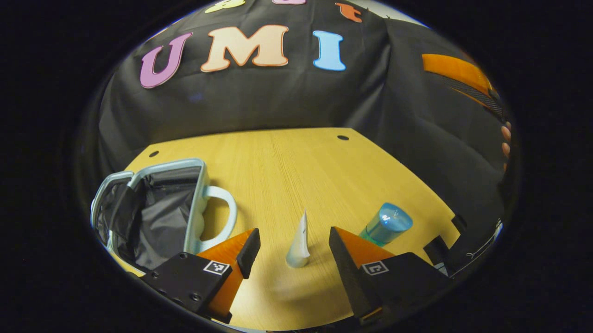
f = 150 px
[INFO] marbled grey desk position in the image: can't see any marbled grey desk
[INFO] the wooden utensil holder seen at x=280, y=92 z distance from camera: not in this picture
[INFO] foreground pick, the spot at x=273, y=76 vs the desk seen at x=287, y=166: the desk seen at x=287, y=166
